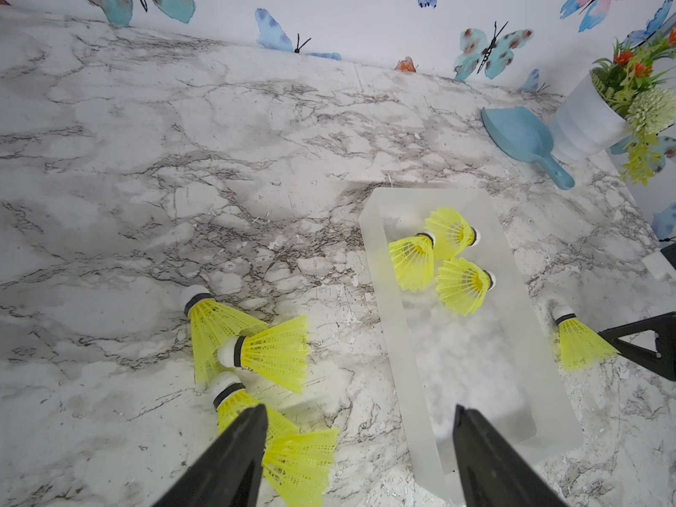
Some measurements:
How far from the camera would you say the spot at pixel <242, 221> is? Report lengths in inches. I'd estimate 12.8 in.
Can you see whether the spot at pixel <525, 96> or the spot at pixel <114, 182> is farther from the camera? The spot at pixel <525, 96> is further.
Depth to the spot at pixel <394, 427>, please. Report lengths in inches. It's 11.1 in away.
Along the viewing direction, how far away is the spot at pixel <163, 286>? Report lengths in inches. 11.1 in from the camera.
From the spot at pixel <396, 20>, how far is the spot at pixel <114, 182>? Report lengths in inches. 17.3 in
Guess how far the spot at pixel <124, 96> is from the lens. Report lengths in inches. 13.7 in from the camera.
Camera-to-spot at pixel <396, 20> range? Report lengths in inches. Looks like 17.4 in.
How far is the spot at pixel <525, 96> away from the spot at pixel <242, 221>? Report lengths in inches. Around 25.3 in, point to point.
